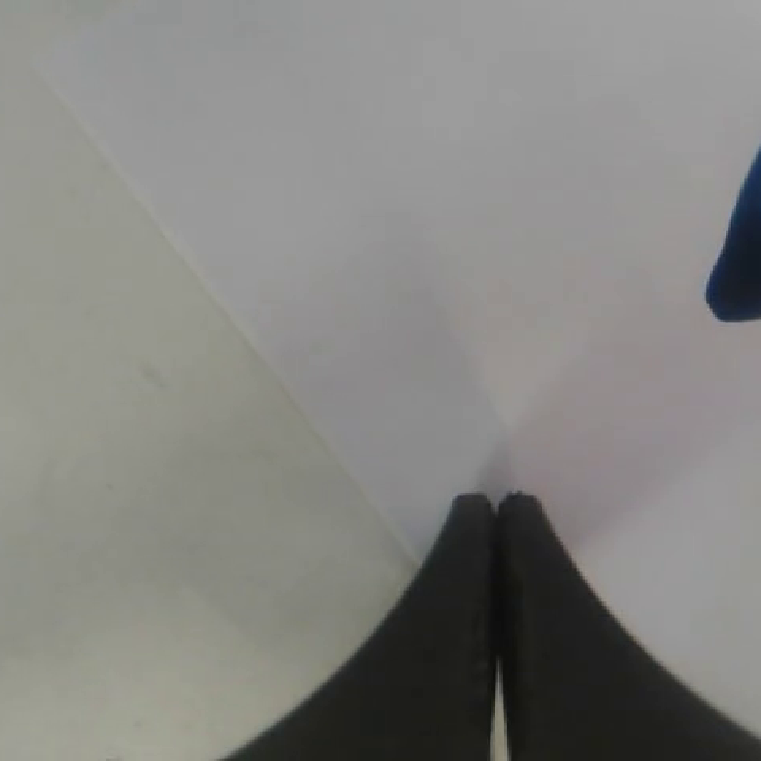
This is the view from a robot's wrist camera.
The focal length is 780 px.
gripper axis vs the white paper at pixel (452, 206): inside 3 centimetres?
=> No
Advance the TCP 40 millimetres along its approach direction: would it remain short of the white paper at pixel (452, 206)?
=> No
